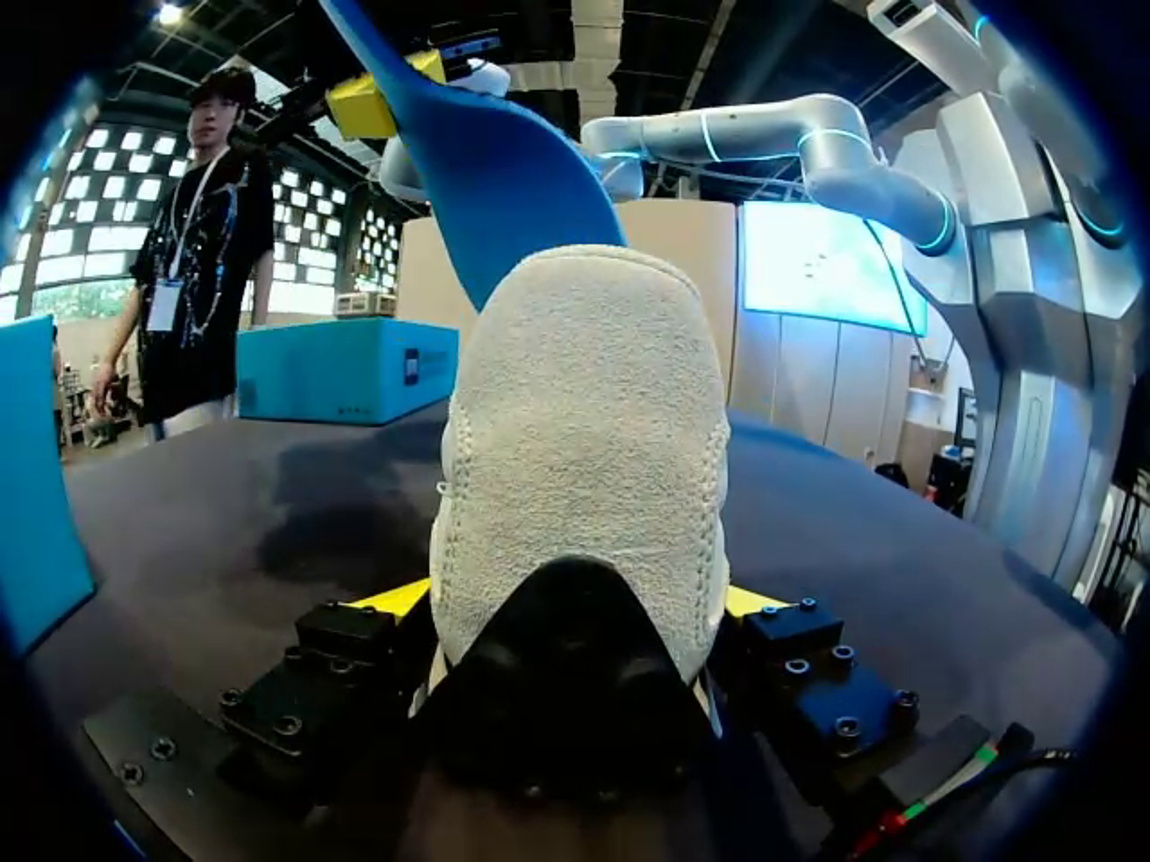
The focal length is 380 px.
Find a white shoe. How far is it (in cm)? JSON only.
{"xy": [584, 435], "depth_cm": 8.1}
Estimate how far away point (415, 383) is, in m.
0.560
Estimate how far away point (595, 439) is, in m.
0.081
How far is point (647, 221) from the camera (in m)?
2.031
